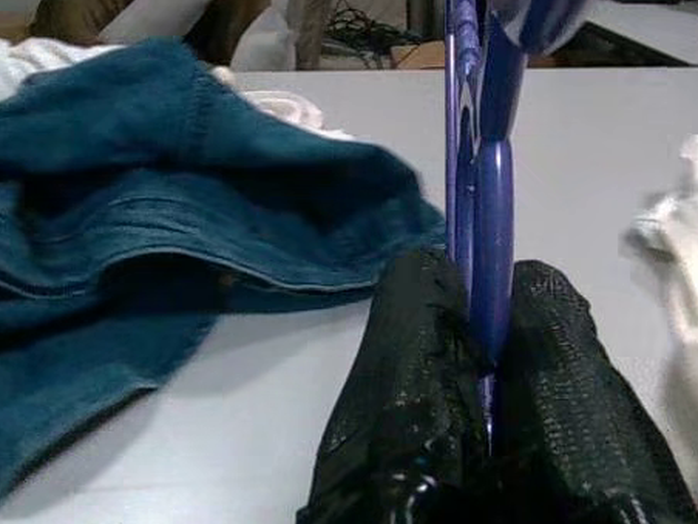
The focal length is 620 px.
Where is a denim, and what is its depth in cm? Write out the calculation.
Pixel: (116, 206)
Endpoints: (15, 96), (175, 369)
Size in the image = sqrt((175 - 15)**2 + (369 - 96)**2) = 316 px
Actual size ~ 14.6 cm
Distance = focal length * actual size / size in the image = 620 * 14.6 / 316 = 28.6 cm
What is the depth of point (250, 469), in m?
0.248
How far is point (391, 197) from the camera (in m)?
0.362
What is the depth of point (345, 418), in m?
0.062
